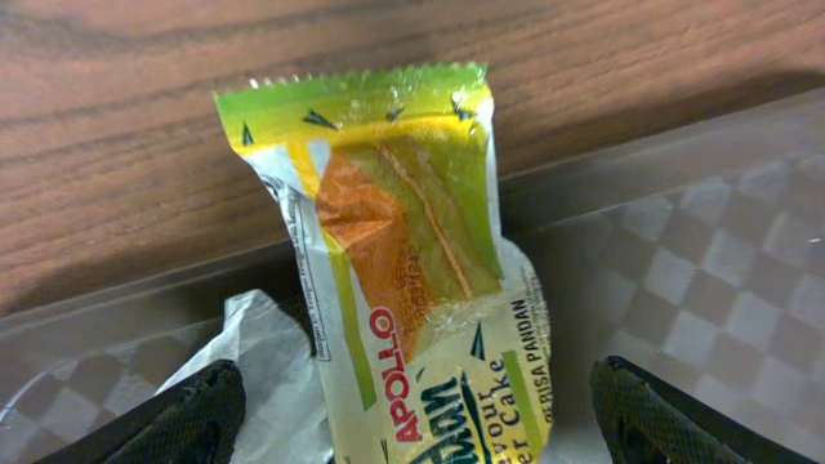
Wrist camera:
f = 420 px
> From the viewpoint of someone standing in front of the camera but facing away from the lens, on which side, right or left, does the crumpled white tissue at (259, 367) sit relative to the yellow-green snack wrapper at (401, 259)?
Left.
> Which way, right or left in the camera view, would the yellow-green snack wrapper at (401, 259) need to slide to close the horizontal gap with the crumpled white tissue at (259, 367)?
Left.
